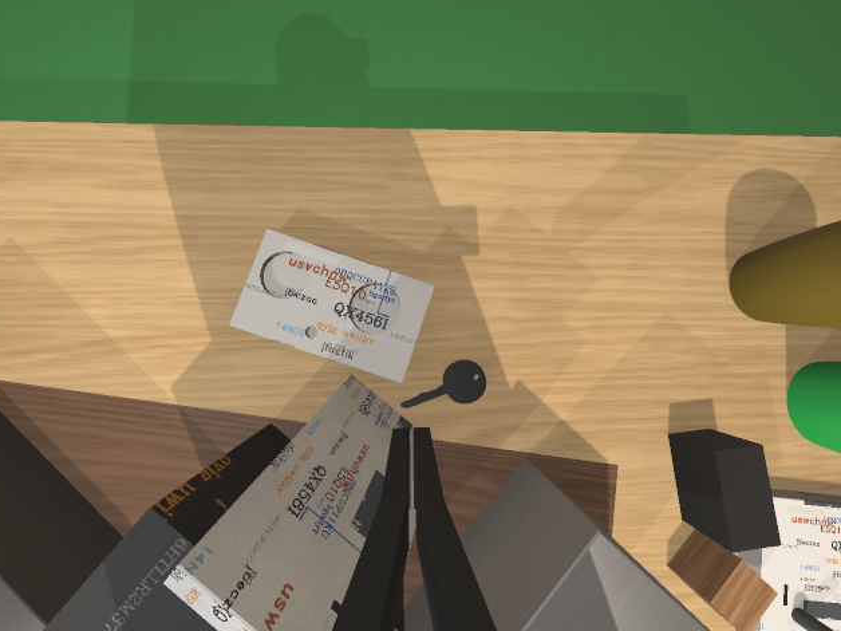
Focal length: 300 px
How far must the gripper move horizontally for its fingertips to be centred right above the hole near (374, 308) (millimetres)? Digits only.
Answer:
62
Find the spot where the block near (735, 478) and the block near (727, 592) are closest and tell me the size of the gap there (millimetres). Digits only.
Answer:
7
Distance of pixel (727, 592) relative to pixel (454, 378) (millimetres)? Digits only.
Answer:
190
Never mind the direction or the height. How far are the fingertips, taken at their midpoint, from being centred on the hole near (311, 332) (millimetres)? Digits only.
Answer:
73
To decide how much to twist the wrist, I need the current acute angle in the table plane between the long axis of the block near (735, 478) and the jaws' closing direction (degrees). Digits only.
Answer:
85
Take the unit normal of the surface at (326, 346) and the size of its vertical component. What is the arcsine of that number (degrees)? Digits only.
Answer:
90
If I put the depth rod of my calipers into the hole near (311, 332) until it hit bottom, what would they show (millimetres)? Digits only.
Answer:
5
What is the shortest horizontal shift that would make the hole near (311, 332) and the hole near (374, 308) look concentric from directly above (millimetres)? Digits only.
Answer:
41
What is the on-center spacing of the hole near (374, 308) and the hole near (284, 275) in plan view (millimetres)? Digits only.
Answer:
59
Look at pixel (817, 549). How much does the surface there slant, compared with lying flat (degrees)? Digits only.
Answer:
0
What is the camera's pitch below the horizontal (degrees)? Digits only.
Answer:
85
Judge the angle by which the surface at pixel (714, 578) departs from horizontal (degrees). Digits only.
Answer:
90
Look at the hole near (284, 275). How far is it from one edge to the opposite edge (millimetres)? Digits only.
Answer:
30
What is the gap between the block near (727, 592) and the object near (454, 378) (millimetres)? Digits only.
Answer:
163
